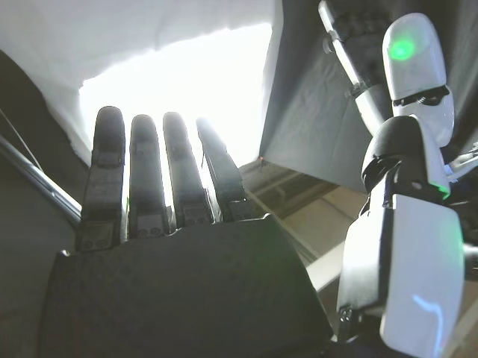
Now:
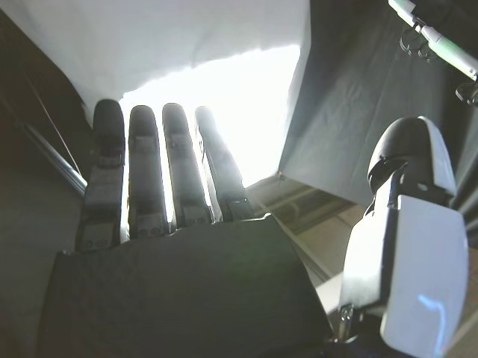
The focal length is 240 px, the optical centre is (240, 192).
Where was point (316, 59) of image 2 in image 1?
[289, 37]
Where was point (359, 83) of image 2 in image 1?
[334, 62]
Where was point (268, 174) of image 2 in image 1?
[250, 160]
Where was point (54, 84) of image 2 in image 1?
[5, 74]
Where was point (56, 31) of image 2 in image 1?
out of view
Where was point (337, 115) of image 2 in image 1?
[315, 96]
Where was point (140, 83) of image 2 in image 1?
[100, 69]
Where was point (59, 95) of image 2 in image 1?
[12, 86]
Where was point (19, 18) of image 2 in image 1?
out of view
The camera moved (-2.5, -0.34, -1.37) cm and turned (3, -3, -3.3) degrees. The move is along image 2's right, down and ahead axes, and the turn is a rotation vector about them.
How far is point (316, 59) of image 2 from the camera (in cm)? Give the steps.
In image 1: (289, 37)
Lens distortion: small
With the camera's turn undone = (289, 37) rotated by (-3, 3, 3.3) degrees = (309, 56)
Disparity in x = 309 - 316 = -7 px, too small to triangulate
Estimated depth ~ 73.8 cm
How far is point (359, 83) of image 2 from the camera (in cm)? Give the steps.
In image 1: (334, 62)
Lens distortion: small
With the camera's turn undone = (334, 62) rotated by (-3, 3, 3.3) degrees = (353, 81)
Disparity in x = 353 - 359 = -6 px, too small to triangulate
Estimated depth ~ 73.5 cm
